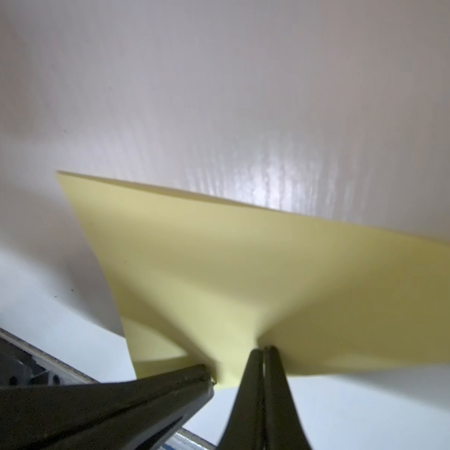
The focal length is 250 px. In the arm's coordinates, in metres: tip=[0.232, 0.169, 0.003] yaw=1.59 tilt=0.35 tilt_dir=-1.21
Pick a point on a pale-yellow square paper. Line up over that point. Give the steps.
Pale-yellow square paper: at (324, 280)
Where the gripper would land: (263, 361)
Error right in the image ~ 0.017 m
Error up in the image ~ 0.047 m
Image right, in the arm's axes = (cos(yaw), sin(yaw)) = (cos(1.59), sin(1.59)) = (-0.019, 1.000)
Image up, in the arm's axes = (-sin(yaw), cos(yaw)) = (-1.000, -0.019)
Move = error right * image right + error up * image up = 0.017 * (-0.019, 1.000) + 0.047 * (-1.000, -0.019) = (-0.047, 0.016) m
New position = tip + move = (0.232, 0.169) + (-0.047, 0.016) = (0.185, 0.185) m
Length of the move = sqrt((-0.047)**2 + 0.016**2) = 0.050 m
Lined up before moving (within 0.02 m)? 0.050 >= 0.02, so no
